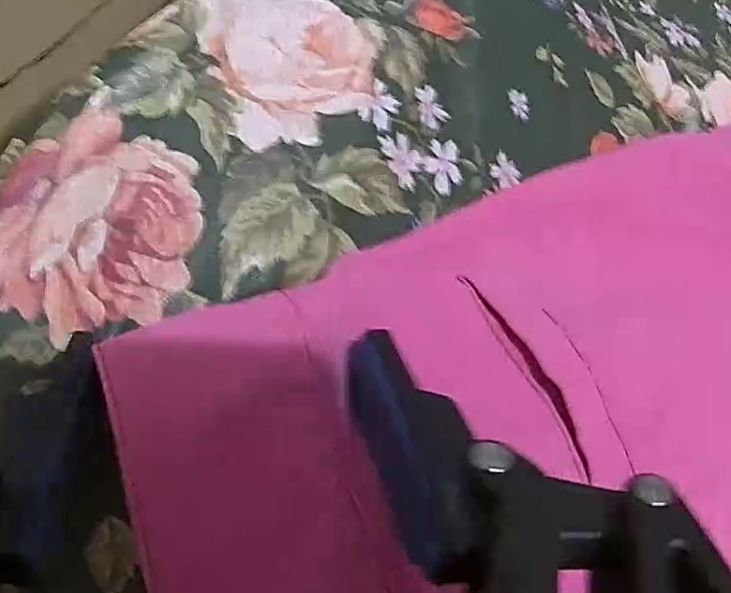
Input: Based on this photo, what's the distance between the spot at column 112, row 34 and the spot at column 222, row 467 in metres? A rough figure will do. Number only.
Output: 0.14
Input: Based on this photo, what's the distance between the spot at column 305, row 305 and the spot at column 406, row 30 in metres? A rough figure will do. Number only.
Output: 0.10
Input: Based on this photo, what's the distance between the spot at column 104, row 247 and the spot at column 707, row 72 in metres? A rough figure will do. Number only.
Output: 0.32
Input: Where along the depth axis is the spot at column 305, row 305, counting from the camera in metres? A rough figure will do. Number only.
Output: 0.12
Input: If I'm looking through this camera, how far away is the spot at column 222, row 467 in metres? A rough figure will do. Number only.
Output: 0.10
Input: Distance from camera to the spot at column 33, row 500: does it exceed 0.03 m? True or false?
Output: true
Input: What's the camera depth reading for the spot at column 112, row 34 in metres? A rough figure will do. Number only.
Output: 0.16
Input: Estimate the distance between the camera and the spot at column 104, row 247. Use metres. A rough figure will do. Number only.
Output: 0.12
